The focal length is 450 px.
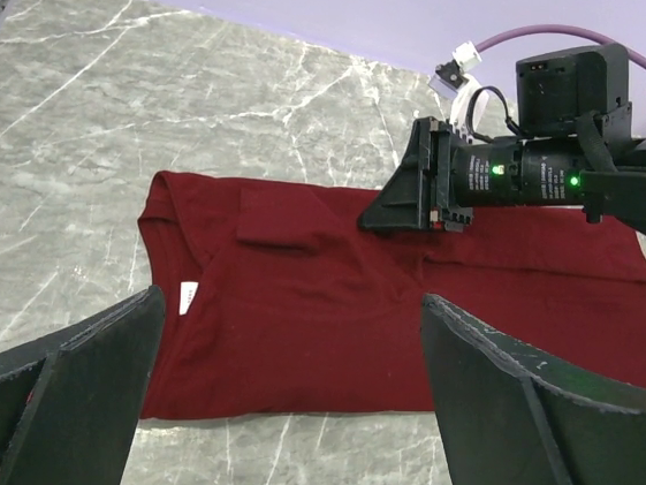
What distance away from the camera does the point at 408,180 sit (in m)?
0.430

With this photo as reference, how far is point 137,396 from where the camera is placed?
4.91 inches

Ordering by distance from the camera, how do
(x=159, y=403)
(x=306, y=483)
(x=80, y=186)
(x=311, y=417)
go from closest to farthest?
(x=159, y=403)
(x=306, y=483)
(x=311, y=417)
(x=80, y=186)

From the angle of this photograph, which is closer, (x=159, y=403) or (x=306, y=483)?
(x=159, y=403)

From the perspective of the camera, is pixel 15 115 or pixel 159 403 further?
pixel 15 115

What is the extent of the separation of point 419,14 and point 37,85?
469 mm

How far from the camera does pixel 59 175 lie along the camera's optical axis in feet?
1.355

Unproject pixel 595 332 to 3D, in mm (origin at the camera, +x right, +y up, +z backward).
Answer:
(313, -103, -521)

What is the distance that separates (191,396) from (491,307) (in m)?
0.326

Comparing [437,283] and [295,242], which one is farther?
[437,283]

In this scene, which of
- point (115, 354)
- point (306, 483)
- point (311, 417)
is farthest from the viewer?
point (311, 417)

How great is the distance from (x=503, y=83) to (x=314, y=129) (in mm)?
340

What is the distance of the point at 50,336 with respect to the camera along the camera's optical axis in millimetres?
100

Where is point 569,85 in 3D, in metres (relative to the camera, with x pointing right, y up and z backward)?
(0.177, 0.113, -0.328)

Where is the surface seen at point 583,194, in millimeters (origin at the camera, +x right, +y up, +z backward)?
(192, 36, -337)

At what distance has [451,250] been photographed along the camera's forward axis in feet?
1.664

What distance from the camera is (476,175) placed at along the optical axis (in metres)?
0.392

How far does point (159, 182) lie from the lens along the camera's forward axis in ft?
1.415

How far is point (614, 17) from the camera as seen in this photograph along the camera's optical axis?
23.76 inches

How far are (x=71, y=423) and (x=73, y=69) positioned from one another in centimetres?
49.9

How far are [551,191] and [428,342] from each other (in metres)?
0.278

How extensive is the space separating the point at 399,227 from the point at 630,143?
191mm

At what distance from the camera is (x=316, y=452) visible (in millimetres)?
366
